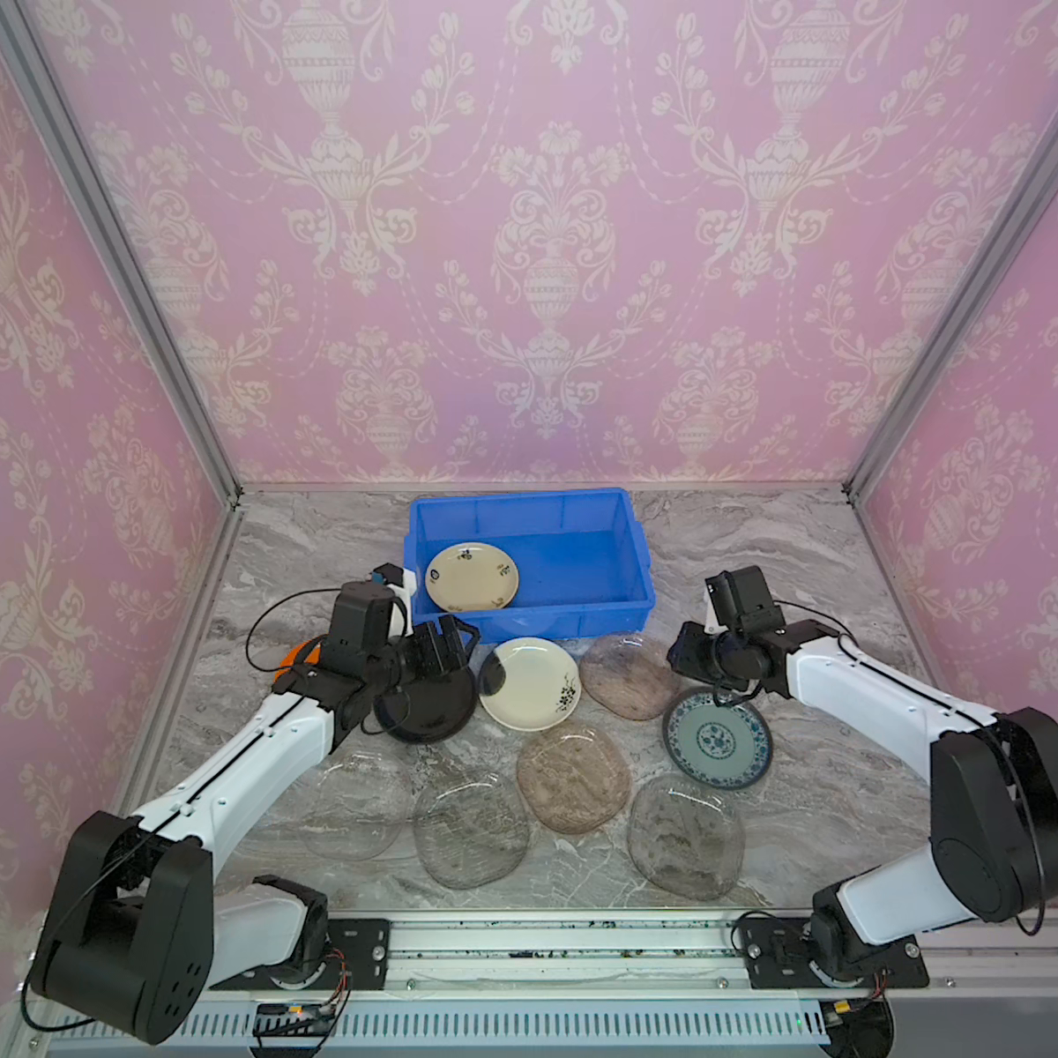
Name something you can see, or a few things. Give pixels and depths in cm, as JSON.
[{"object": "clear glass plate", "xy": [677, 822], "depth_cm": 85.0}, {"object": "clear glass plate", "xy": [360, 814], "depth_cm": 86.1}, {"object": "clear glass plate", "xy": [472, 832], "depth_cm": 84.5}, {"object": "cream plate with flowers", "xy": [526, 682], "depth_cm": 97.7}]
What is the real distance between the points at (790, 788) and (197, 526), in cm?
105.4
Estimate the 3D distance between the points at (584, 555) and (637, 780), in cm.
38.4
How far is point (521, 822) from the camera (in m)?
0.842
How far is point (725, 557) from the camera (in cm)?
113.7
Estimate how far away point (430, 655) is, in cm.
76.2
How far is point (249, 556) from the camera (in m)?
1.140
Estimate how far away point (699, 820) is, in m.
0.851
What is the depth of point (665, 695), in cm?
95.9
